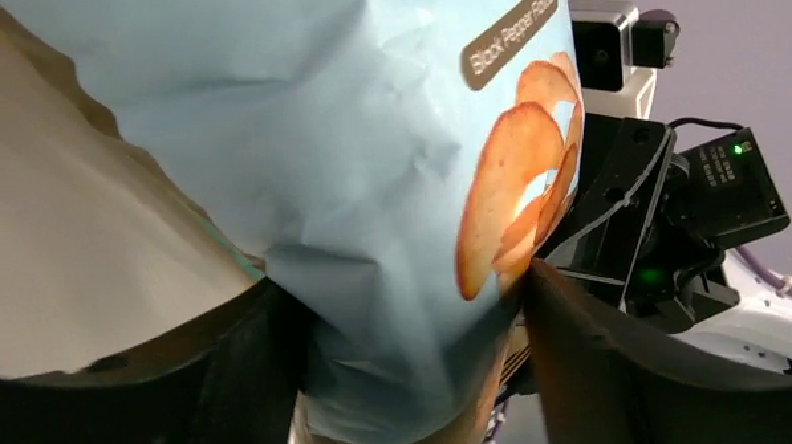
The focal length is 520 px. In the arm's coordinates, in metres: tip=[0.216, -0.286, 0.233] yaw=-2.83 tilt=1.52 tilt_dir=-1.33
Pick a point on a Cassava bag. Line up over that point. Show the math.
Cassava bag: pixel (337, 57)
Where the gripper would land: (53, 389)
Gap right in the picture ~ -0.072 m (measured parallel to the ground, though from here the point appears right of the landing spot)
Gap up in the picture ~ -0.004 m
Picture right, in the arm's axes = (cos(yaw), sin(yaw)) = (cos(-2.83), sin(-2.83)) = (-0.952, -0.307)
Picture up, in the arm's axes = (-sin(yaw), cos(yaw)) = (0.307, -0.952)
Move = gap right * picture right + gap up * picture up = -0.072 * (-0.952, -0.307) + (-0.004) * (0.307, -0.952) = (0.067, 0.026) m
New position = tip + move = (0.216, -0.286) + (0.067, 0.026) = (0.283, -0.260) m
Distance to move = sqrt(0.067**2 + 0.026**2) = 0.072 m
Lined up to begin with (within 0.02 m)? 0.072 >= 0.02, so no
